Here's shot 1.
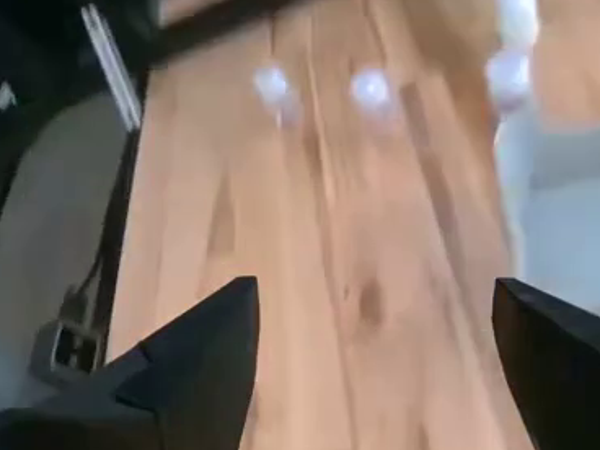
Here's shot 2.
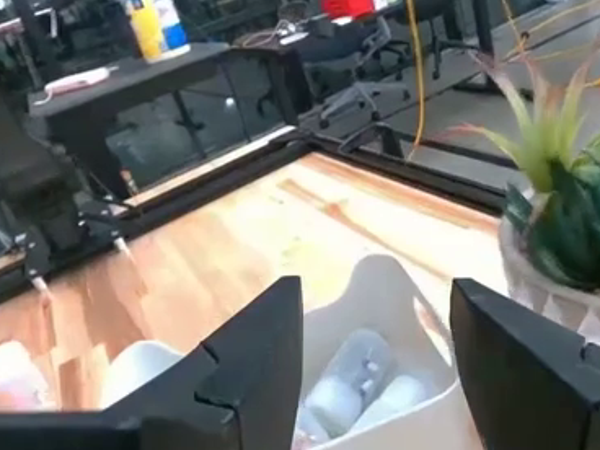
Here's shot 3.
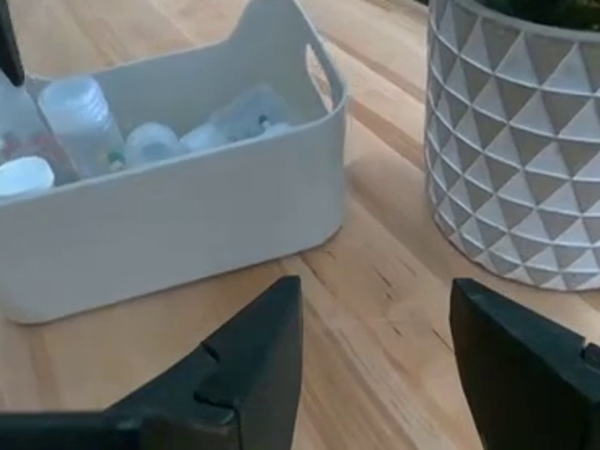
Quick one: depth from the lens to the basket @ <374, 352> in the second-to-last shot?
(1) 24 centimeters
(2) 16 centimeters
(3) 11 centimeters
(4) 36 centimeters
4
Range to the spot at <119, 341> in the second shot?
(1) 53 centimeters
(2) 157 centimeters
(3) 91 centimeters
1
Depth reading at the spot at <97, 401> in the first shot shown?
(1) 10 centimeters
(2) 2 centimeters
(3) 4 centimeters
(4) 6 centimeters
4
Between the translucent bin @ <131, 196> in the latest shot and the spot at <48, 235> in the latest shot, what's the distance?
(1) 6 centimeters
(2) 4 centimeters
2
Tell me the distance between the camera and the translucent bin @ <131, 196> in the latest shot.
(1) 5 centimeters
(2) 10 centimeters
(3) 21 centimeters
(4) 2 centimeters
3
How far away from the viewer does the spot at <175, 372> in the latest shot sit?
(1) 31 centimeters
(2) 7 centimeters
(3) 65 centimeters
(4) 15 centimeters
2
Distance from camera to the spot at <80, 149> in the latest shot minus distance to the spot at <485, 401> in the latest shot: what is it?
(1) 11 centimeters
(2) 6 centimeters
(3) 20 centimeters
3
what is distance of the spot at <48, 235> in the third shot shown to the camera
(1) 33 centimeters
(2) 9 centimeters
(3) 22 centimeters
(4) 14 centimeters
3
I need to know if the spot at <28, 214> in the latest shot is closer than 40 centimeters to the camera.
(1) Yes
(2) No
1
